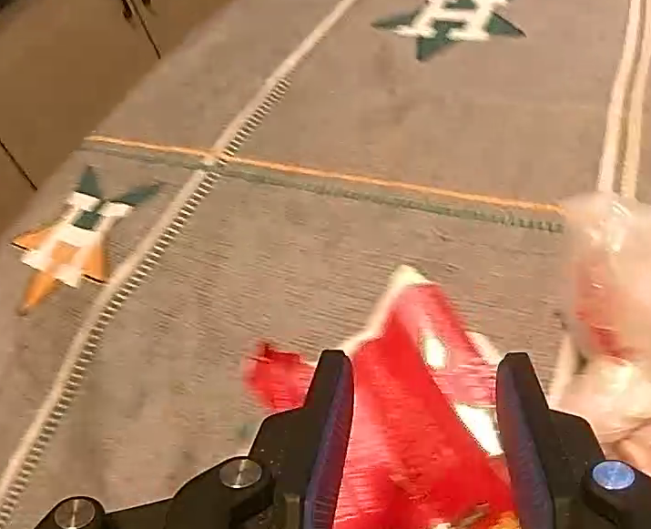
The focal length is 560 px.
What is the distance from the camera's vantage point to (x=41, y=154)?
3.040ft

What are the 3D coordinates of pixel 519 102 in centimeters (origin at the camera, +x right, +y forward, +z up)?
(9.8, 26.4, 8.3)

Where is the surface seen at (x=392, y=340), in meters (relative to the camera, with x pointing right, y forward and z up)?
(0.018, 0.148, -0.020)

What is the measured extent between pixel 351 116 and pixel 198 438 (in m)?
0.184

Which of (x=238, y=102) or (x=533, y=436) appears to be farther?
(x=238, y=102)

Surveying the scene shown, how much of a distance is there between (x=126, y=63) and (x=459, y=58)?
0.922 m

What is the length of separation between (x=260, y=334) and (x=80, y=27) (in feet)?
3.104

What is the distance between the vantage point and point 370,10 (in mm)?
367

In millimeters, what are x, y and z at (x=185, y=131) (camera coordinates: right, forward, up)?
(-89, 335, 81)

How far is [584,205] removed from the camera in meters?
0.147

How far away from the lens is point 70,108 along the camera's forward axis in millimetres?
954

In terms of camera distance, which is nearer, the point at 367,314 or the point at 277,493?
the point at 277,493

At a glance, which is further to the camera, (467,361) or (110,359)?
(110,359)

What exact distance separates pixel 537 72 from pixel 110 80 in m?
0.955

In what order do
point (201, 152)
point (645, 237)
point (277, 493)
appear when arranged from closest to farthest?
1. point (277, 493)
2. point (645, 237)
3. point (201, 152)

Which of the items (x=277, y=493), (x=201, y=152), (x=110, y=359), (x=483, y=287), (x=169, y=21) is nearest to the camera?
(x=277, y=493)

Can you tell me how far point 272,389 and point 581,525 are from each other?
0.319 ft

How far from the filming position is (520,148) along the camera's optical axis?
24.4 centimetres

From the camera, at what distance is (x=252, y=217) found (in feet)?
0.882

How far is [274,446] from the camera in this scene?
92 mm

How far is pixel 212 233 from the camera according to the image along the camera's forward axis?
0.888ft

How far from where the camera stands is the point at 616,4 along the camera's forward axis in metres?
0.297

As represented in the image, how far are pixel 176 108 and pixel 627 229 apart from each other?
301 millimetres
